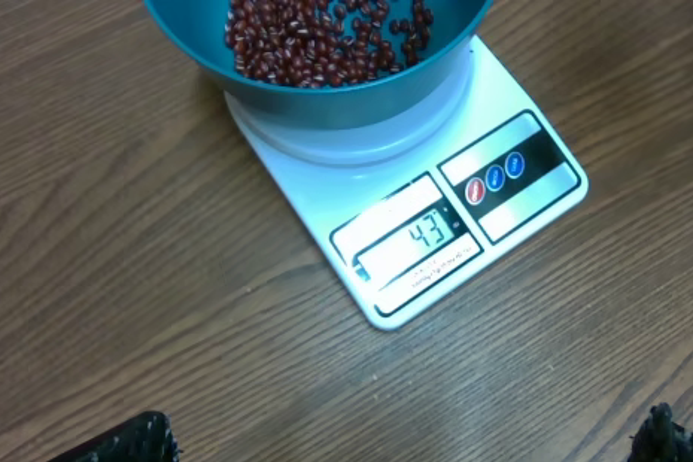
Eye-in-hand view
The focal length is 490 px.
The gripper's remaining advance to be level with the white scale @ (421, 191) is 192 mm.
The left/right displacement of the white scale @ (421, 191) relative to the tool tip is 5 mm right.
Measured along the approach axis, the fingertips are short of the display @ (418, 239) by 176 mm.
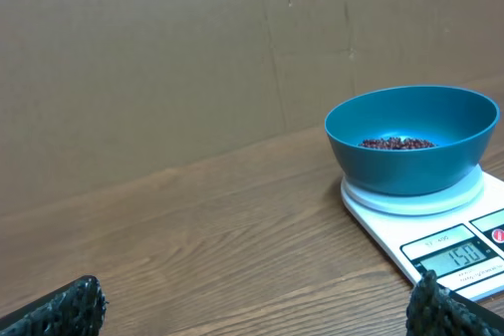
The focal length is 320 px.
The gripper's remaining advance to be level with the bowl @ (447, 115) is 299 mm.
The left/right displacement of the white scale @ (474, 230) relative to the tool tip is 191 mm right.
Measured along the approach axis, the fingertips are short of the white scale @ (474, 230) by 168 mm.
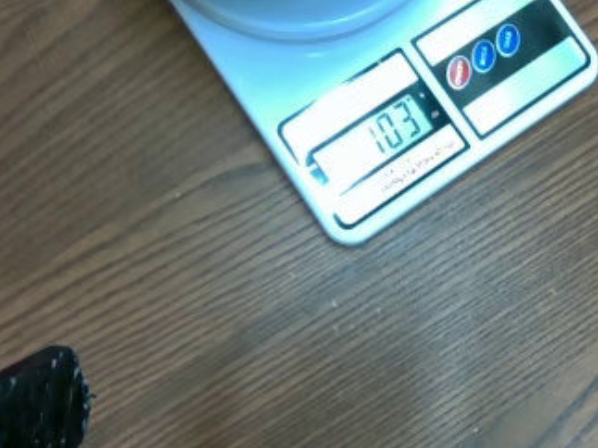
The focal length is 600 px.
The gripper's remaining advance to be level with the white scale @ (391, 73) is 192 mm.
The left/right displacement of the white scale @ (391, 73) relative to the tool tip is 5 mm right.
